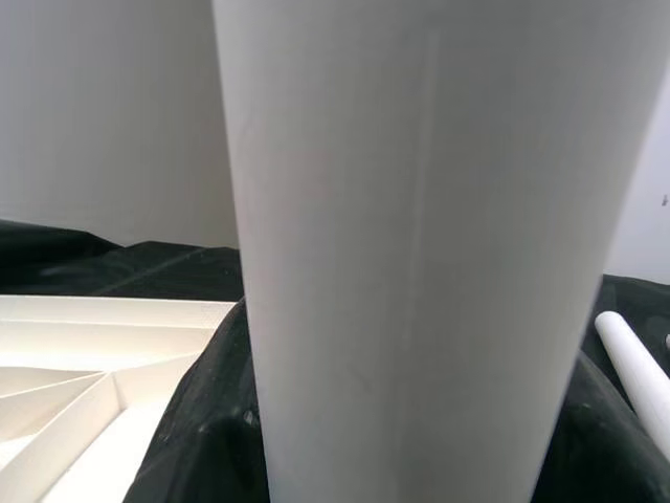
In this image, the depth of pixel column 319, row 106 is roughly 4.9 centimeters.
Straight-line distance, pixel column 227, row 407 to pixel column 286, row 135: 3.8 centimeters.
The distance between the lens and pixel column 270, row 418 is 6.1 centimeters.
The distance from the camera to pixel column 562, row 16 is 4.1 centimeters.
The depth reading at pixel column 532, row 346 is 5.6 centimeters.
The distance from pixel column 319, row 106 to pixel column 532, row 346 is 4.1 centimeters.
